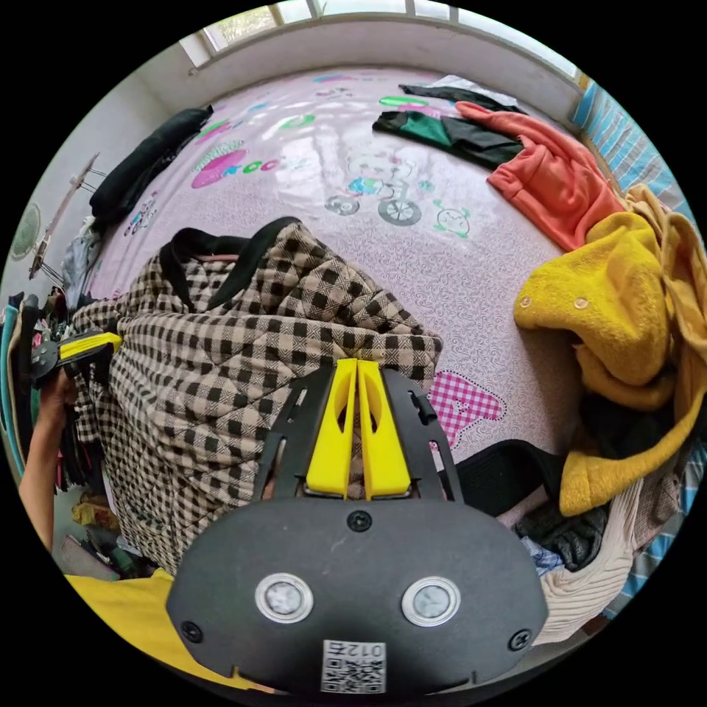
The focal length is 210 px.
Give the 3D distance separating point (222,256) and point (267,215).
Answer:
Approx. 3.6 inches
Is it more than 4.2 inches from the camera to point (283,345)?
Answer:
Yes
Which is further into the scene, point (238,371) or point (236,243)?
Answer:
Point (236,243)
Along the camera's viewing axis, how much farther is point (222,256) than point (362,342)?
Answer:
Approx. 3.2 inches
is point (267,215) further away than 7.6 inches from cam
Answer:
Yes
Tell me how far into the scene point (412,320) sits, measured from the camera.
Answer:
Approx. 6.8 inches
